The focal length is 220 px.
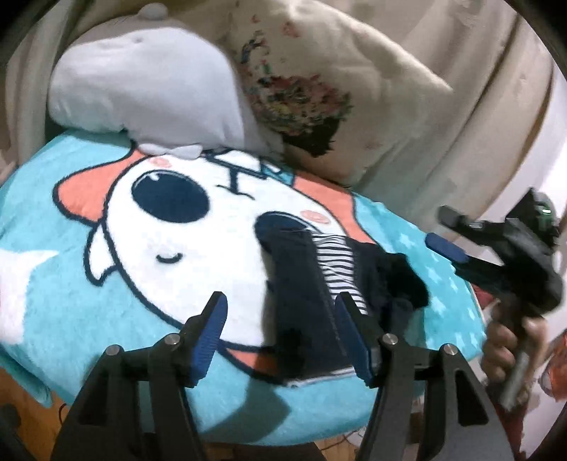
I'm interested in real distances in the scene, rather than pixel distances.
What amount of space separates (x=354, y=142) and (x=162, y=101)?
0.308 m

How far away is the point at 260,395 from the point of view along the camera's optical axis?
0.461ft

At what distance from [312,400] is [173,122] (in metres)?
0.365

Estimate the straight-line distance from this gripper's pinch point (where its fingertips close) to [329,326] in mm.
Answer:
61

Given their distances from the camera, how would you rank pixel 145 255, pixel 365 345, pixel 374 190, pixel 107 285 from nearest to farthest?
pixel 365 345 < pixel 107 285 < pixel 145 255 < pixel 374 190

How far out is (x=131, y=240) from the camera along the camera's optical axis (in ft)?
0.563

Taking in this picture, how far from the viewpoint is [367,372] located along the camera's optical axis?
0.064m

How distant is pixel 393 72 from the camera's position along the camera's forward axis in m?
0.219

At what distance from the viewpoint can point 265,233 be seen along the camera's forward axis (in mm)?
263

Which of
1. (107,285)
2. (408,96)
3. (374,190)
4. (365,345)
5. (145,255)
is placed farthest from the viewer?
(374,190)

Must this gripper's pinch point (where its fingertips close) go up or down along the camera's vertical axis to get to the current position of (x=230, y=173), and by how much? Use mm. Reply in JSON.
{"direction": "up", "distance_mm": 130}

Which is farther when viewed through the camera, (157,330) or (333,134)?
(333,134)

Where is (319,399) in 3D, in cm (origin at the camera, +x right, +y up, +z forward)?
(3.4, -14.5, 15.5)

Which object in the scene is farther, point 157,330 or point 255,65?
point 255,65

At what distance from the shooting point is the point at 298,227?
29.8 centimetres

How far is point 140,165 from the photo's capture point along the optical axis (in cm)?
24.1

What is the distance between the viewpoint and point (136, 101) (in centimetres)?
19.8

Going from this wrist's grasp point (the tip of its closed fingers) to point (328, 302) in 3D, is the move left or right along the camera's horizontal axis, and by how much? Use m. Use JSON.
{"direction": "right", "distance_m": 0.039}

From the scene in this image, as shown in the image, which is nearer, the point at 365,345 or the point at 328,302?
the point at 365,345

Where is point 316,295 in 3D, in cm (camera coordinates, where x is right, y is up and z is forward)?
(2.9, -4.8, 17.7)

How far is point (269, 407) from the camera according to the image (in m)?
0.136

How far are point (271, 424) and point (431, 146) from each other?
58.8 centimetres

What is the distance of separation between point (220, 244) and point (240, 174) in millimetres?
143

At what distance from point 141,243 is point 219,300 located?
126mm

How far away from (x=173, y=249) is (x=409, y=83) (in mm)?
387

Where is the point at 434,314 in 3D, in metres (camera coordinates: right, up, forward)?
(0.276, -0.137, 0.306)

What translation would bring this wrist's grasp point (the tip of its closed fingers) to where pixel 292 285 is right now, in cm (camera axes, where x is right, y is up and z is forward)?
(1.0, -0.6, 5.3)
